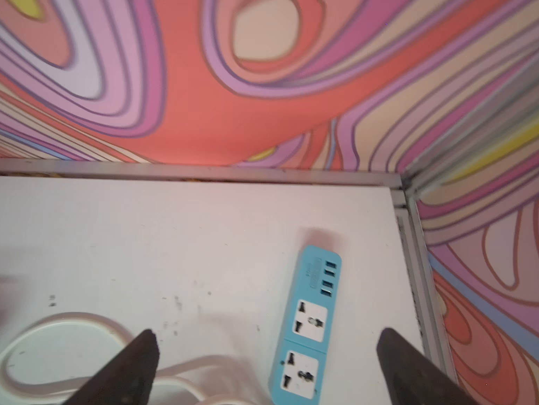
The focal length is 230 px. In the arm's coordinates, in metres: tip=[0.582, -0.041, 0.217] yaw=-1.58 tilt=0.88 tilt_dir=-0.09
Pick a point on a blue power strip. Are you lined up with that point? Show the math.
Blue power strip: at (297, 376)
Where the gripper would land if lowered vertically: (250, 327)
Error right in the image ~ 0.049 m
Error up in the image ~ -0.043 m
Image right, in the arm's axes = (cos(yaw), sin(yaw)) = (cos(-1.58), sin(-1.58)) = (-0.009, -1.000)
Image up, in the arm's axes = (-sin(yaw), cos(yaw)) = (1.000, -0.009)
Move = error right * image right + error up * image up = 0.049 * (-0.009, -1.000) + (-0.043) * (1.000, -0.009) = (-0.043, -0.049) m
New position = tip + move = (0.582, -0.041) + (-0.043, -0.049) = (0.539, -0.090) m
Distance to move = sqrt((-0.043)**2 + (-0.049)**2) = 0.065 m
Lined up (within 0.02 m)? 0.065 >= 0.02, so no
